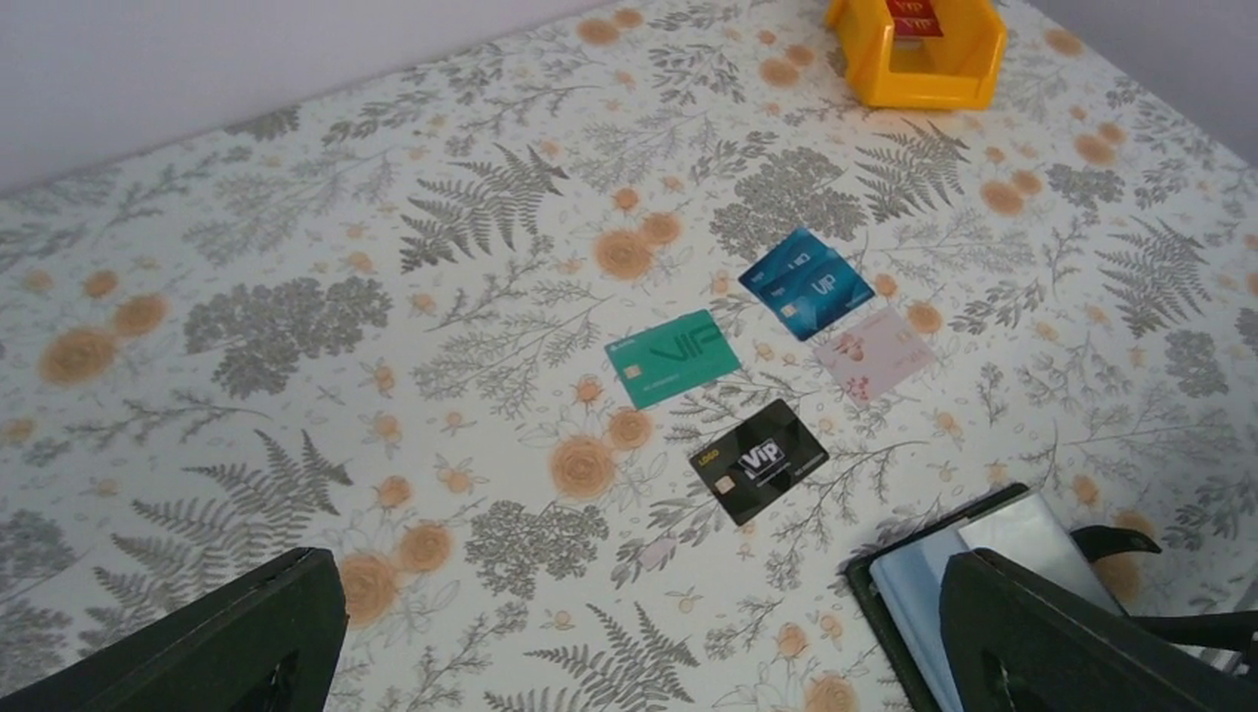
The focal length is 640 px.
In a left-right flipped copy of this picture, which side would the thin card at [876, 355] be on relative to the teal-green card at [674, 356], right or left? Left
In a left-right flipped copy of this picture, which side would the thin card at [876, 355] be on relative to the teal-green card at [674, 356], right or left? Left
